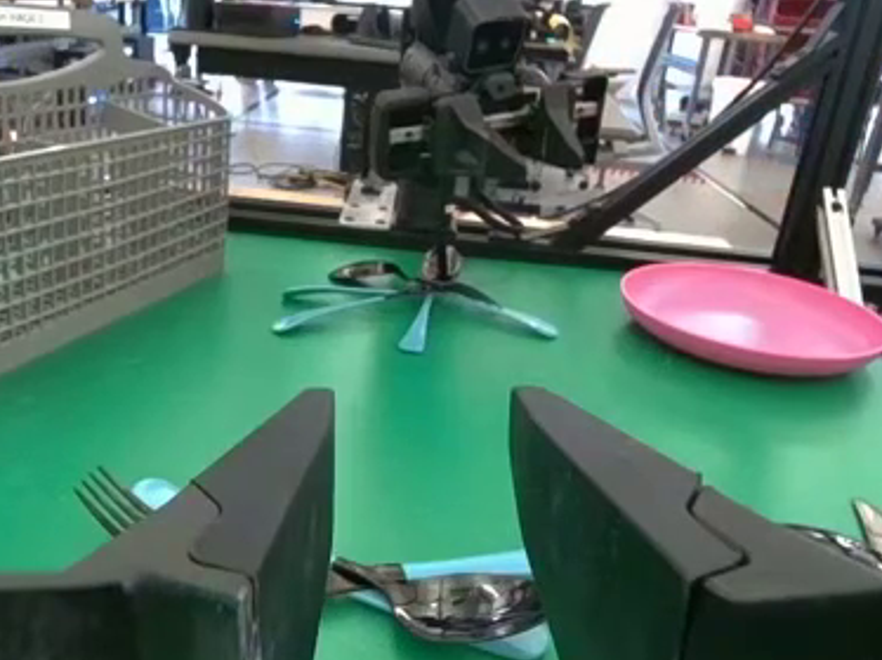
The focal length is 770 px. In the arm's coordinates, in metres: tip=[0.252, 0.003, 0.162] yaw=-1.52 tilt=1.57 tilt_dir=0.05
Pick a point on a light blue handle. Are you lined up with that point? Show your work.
Light blue handle: at (522, 649)
Where the gripper would land, going straight down: below the picture
Error right in the picture ≈ 0.064 m
Error up in the picture ≈ 0.134 m
Picture right, in the arm's axes = (cos(yaw), sin(yaw)) = (cos(-1.52), sin(-1.52)) = (0.051, -0.999)
Picture up, in the arm's axes = (-sin(yaw), cos(yaw)) = (0.999, 0.051)
Move = error right * picture right + error up * picture up = 0.064 * (0.051, -0.999) + 0.134 * (0.999, 0.051) = (0.137, -0.057) m
New position = tip + move = (0.252, 0.003) + (0.137, -0.057) = (0.389, -0.054) m
Distance to move = sqrt(0.137^2 + (-0.057)^2) = 0.148 m
Lined up (within 0.02 m)? 0.148 >= 0.02, so no
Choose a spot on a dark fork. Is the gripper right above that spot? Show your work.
Dark fork: at (112, 503)
Where the gripper would land, going straight down: below the picture
Error right in the picture ≈ -0.117 m
Error up in the picture ≈ 0.206 m
Picture right, in the arm's axes = (cos(yaw), sin(yaw)) = (cos(-1.52), sin(-1.52)) = (0.051, -0.999)
Picture up, in the arm's axes = (-sin(yaw), cos(yaw)) = (0.999, 0.051)
Move = error right * picture right + error up * picture up = -0.117 * (0.051, -0.999) + 0.206 * (0.999, 0.051) = (0.200, 0.127) m
New position = tip + move = (0.252, 0.003) + (0.200, 0.127) = (0.452, 0.130) m
Distance to move = sqrt(0.200^2 + 0.127^2) = 0.237 m
Lined up (within 0.02 m)? 0.237 >= 0.02, so no
